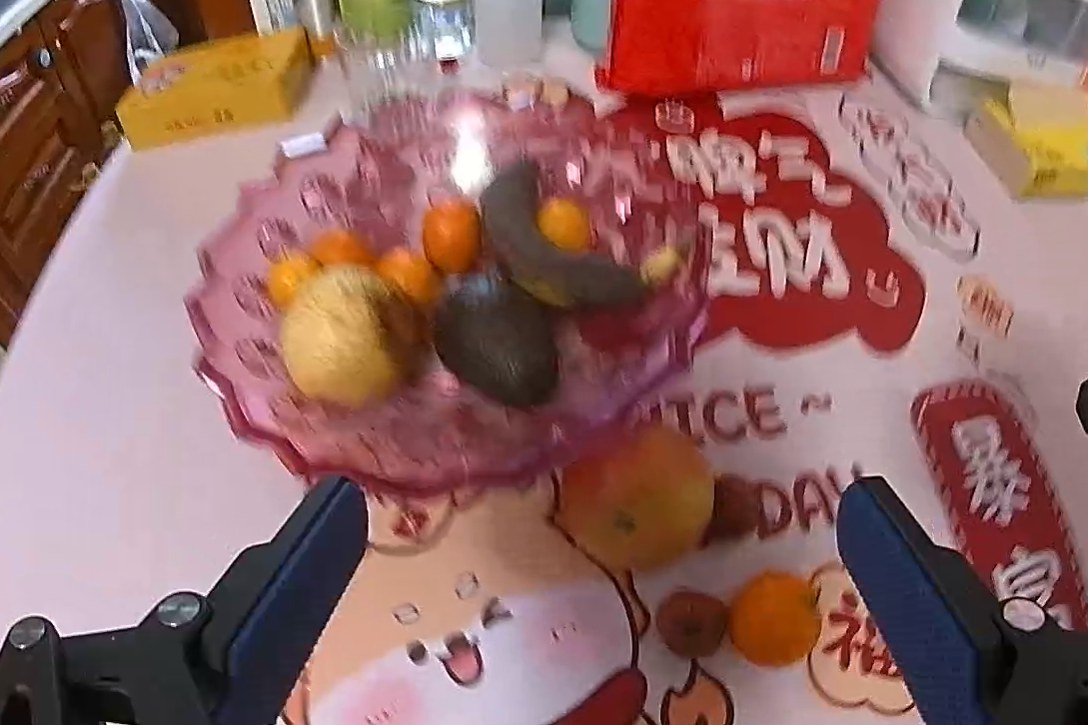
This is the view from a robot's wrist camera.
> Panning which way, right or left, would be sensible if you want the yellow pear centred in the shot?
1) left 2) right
1) left
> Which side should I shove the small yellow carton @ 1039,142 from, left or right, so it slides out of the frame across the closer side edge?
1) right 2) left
2) left
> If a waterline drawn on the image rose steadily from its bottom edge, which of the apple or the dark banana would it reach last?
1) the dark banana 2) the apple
1) the dark banana
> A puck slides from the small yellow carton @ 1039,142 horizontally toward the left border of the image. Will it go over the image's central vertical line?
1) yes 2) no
1) yes
